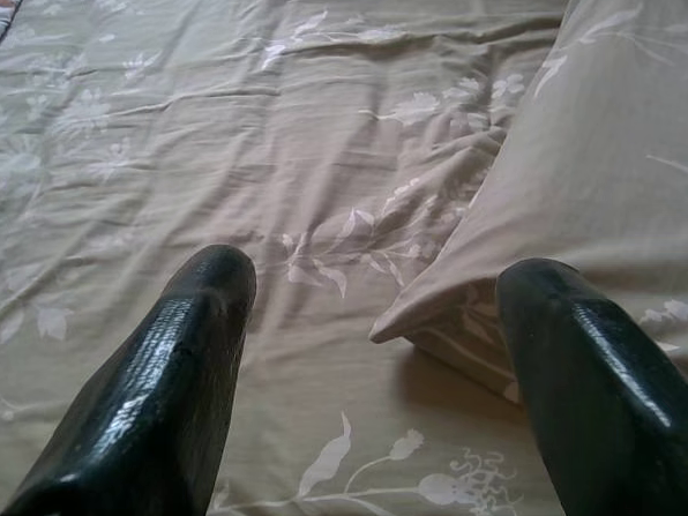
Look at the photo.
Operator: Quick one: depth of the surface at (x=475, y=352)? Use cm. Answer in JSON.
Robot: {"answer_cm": 38.7}
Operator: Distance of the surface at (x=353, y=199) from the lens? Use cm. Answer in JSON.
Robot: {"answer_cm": 51.0}
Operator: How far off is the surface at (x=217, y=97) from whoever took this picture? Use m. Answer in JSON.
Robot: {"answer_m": 0.612}
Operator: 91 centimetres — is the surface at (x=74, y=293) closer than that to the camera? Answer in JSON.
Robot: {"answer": true}
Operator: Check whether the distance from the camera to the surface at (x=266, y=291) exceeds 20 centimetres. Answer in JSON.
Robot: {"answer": true}
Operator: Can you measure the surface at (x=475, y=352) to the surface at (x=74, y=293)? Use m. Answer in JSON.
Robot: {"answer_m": 0.393}
